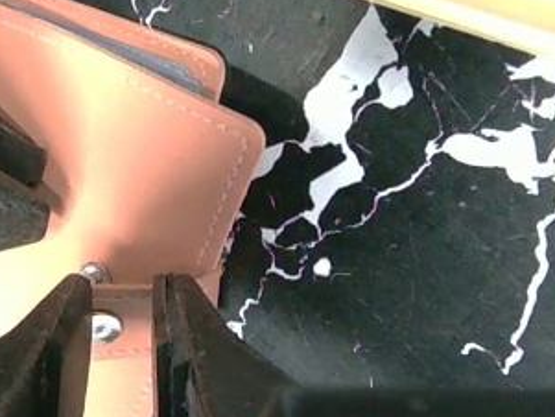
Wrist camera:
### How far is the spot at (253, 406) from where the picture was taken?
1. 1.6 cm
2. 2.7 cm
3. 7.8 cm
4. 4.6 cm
3. 7.8 cm

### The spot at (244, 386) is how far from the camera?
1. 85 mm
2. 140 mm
1. 85 mm

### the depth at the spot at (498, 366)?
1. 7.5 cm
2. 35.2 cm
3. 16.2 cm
3. 16.2 cm

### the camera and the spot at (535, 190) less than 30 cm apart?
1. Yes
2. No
1. Yes

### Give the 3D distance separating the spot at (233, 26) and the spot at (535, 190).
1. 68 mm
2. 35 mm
1. 68 mm

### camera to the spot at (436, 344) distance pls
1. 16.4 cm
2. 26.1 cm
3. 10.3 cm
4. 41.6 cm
1. 16.4 cm

